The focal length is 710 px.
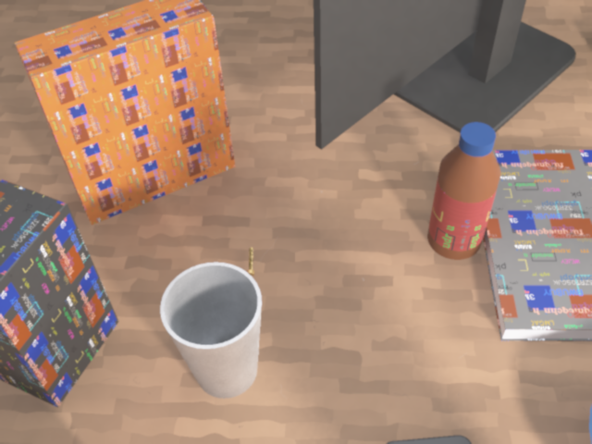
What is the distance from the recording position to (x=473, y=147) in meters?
0.612

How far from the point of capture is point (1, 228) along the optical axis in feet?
1.746

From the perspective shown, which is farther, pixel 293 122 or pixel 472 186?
pixel 293 122

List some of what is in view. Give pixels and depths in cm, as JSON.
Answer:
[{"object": "cup", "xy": [214, 319], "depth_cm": 63.4}]

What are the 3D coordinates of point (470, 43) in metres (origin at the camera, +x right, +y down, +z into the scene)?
(0.225, -0.230, 0.917)

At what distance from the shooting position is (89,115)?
2.164 ft

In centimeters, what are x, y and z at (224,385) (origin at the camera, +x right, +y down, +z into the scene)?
(-6.1, 13.9, 60.3)

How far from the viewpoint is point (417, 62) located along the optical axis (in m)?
0.767

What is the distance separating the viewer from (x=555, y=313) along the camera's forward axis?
2.133 ft

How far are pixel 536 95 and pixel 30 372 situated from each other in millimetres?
647

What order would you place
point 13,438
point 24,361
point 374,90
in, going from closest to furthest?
point 24,361, point 13,438, point 374,90

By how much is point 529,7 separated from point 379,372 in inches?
23.55

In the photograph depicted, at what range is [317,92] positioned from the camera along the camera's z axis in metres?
0.662

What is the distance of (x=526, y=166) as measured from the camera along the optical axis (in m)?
0.765

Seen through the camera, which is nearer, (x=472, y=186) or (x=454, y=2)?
(x=472, y=186)

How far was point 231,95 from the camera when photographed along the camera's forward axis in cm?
88.4

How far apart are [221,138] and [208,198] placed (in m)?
0.068

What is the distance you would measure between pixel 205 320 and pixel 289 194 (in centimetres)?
20.3
